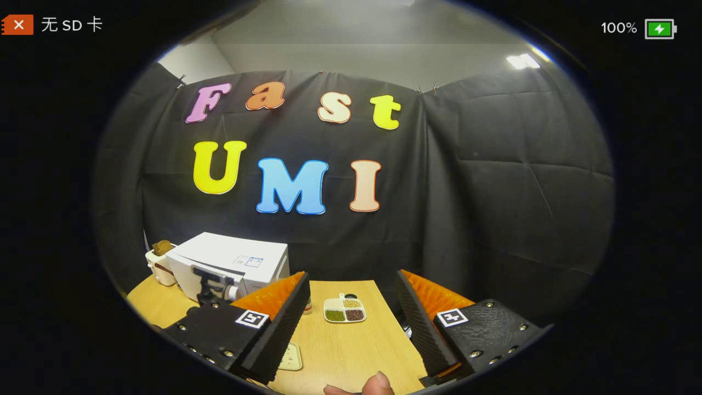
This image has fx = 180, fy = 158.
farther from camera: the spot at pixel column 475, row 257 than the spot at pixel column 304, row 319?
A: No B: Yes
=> B
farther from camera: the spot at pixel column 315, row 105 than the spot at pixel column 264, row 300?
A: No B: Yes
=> B
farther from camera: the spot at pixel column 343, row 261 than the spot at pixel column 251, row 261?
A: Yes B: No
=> A
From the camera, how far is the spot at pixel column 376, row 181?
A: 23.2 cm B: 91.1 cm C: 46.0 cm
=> B
